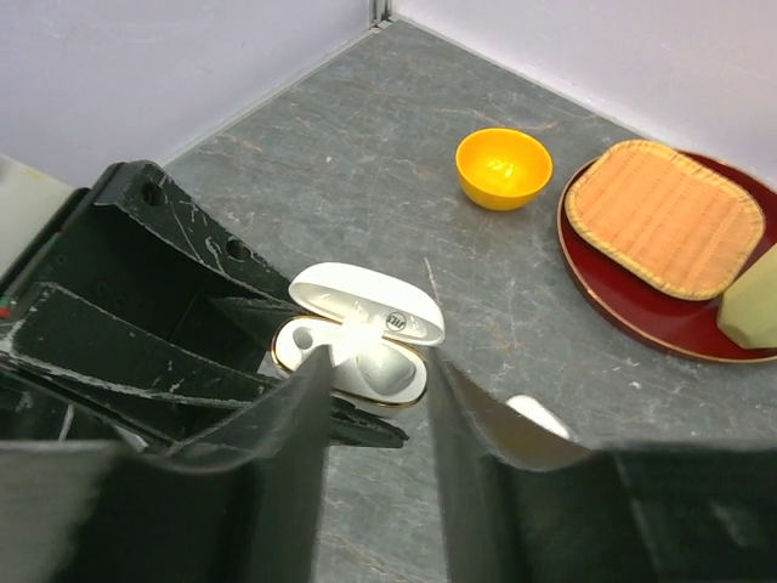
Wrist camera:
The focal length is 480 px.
Give the lateral move that would center the gripper on the earbud at pixel (386, 371). No need to be exact.
right 2 mm
Along the approach axis, how far is the white charging case at pixel (370, 312) ahead of the jaws? No need to be exact.
19 mm
How much distance separates the camera from the earbud at pixel (386, 371)? No need to be exact.
154 mm
